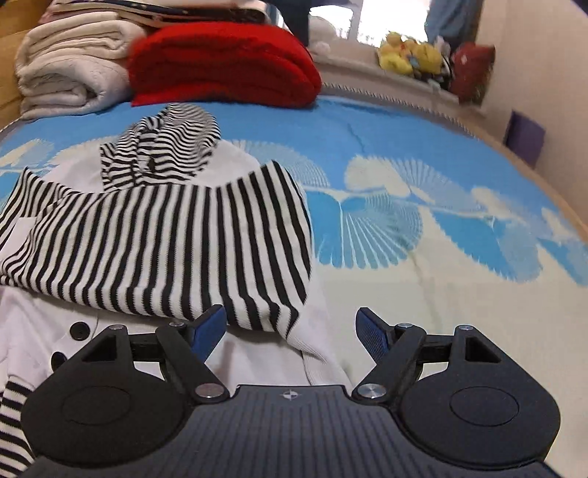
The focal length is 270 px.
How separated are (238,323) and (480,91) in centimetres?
157.0

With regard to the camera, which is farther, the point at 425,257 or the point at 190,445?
the point at 425,257

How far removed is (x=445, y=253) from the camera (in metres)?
0.333

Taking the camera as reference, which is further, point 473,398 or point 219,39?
point 219,39

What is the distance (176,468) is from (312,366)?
0.535 feet

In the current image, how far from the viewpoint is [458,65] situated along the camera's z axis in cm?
104.4

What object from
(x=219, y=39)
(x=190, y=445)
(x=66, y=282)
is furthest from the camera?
(x=219, y=39)

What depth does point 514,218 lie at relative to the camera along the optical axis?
46.0 cm

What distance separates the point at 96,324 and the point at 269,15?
1001 mm

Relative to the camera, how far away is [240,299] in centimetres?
20.7

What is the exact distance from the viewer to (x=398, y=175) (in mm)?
485

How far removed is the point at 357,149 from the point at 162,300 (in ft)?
1.637

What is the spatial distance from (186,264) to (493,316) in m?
0.343

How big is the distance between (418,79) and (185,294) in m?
1.474

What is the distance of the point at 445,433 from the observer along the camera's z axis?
0.127 feet

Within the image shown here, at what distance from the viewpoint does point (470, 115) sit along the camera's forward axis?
111.2 centimetres

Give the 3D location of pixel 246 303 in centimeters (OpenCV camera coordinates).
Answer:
(-3.5, 4.2, 20.3)

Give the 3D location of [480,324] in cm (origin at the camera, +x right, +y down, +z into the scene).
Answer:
(21.4, 8.7, 25.0)

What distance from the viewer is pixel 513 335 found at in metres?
0.238

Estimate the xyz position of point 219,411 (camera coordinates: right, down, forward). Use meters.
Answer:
(-0.016, 0.035, 0.049)

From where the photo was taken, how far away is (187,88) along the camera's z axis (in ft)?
2.217

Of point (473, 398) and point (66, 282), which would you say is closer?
point (473, 398)

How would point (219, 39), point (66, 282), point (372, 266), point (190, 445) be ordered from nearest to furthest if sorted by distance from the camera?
point (190, 445), point (66, 282), point (372, 266), point (219, 39)
